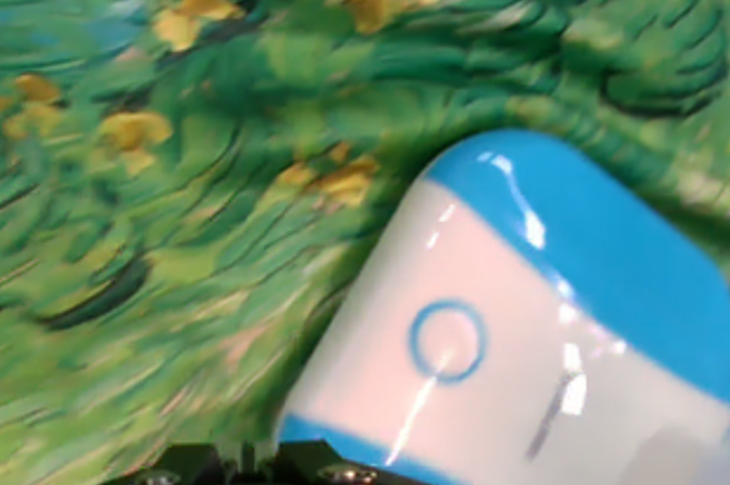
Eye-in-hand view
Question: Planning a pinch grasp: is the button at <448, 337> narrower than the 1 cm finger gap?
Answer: No.

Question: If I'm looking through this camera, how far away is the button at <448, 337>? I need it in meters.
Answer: 0.347

